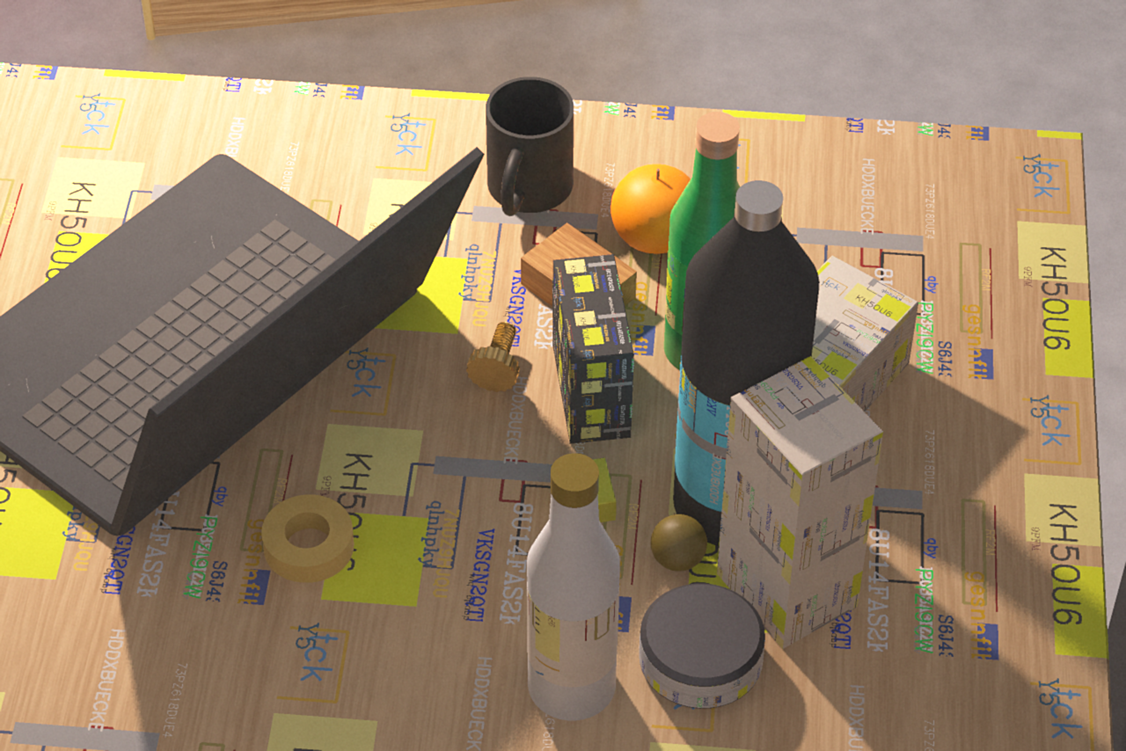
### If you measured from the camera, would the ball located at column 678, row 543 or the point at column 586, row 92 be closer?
Pretty sure it's the ball located at column 678, row 543.

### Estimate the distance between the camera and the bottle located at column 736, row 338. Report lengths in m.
Roughly 1.79 m from the viewpoint.

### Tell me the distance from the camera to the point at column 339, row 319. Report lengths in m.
That's 1.98 m.

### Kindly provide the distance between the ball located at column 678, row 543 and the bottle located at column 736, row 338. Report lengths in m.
approx 0.19 m

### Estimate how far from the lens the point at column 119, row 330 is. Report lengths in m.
Approximately 2.07 m.

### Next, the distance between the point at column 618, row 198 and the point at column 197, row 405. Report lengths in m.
It's about 0.42 m.

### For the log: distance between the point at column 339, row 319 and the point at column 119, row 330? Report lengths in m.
Just about 0.20 m.

